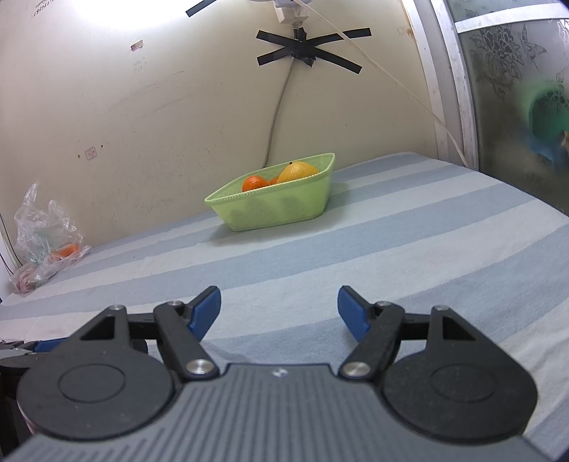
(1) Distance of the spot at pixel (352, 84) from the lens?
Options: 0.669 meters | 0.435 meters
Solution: 0.435 meters
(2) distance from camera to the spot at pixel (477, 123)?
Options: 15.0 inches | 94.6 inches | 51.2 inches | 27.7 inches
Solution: 15.0 inches
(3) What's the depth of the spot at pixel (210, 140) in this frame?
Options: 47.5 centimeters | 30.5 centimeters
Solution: 47.5 centimeters
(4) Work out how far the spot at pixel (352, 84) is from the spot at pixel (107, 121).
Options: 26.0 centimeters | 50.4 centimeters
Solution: 50.4 centimeters
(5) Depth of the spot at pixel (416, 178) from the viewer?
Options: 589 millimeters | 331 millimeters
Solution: 331 millimeters
